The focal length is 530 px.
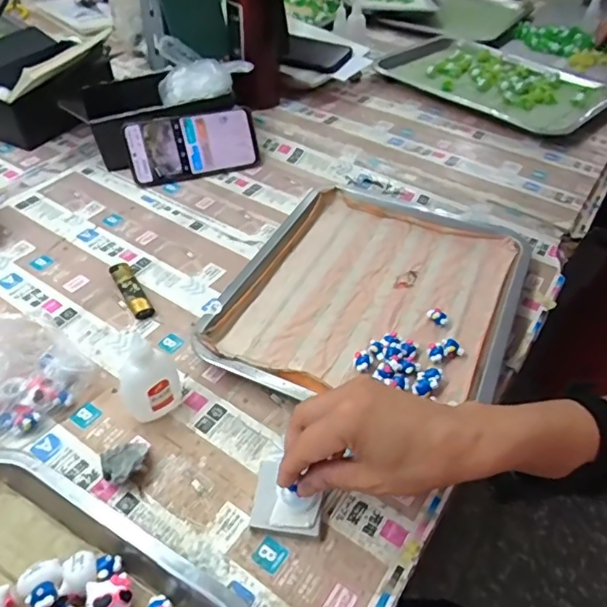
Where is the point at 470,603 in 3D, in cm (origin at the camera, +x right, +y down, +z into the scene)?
(30.5, 54.5, 96.1)

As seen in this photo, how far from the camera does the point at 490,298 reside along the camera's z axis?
0.53m

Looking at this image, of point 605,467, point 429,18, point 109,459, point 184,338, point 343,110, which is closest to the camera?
point 605,467

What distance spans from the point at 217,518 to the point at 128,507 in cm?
6.5

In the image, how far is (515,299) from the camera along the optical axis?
0.53 meters

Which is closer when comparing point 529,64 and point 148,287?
point 148,287

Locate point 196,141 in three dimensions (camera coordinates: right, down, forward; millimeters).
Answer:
(-133, -201, 661)

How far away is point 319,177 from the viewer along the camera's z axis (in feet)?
2.24

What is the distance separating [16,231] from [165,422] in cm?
31.7

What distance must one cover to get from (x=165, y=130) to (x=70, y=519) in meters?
0.46

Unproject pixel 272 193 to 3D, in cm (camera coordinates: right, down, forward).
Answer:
(-3.8, -13.7, 66.1)

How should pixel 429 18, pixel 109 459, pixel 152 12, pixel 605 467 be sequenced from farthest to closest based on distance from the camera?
pixel 429 18, pixel 152 12, pixel 109 459, pixel 605 467

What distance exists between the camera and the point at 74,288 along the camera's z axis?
539 mm

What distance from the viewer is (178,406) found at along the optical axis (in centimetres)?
44.4

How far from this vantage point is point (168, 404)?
43.4cm

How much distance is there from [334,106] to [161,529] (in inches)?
23.99

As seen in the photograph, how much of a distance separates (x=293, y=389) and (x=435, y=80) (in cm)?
56.5

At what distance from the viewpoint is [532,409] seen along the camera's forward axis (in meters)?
0.35

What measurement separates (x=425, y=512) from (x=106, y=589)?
217 millimetres

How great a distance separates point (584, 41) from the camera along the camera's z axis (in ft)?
2.67

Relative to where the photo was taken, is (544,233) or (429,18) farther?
(429,18)

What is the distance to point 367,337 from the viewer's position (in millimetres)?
499
